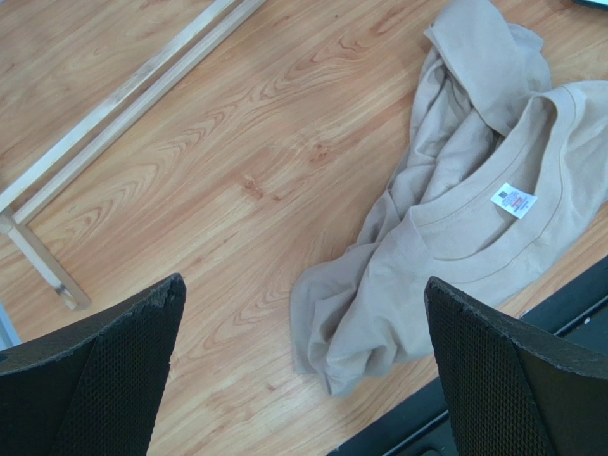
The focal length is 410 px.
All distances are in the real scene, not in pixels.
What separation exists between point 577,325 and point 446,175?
218 mm

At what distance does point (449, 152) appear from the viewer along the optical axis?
1.332ft

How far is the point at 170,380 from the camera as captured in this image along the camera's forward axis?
45.1cm

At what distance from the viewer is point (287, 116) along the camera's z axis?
19.27 inches

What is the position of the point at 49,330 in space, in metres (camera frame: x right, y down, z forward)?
(-0.296, 0.120, 0.473)

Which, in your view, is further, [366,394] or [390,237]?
[366,394]

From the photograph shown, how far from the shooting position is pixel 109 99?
1.498 feet

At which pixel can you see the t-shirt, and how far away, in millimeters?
[465,219], 382 millimeters

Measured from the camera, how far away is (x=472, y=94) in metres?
0.424

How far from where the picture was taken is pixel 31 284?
0.484 m

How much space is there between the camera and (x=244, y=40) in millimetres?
511

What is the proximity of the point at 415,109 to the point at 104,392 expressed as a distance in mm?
431

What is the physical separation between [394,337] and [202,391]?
0.738 ft

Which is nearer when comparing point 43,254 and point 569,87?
point 569,87

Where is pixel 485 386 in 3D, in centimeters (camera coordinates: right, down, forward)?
(4.3, 3.8, 9.6)

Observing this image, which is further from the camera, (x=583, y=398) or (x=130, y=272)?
(x=130, y=272)

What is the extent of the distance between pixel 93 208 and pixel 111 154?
0.227ft

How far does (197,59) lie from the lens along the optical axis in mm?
503
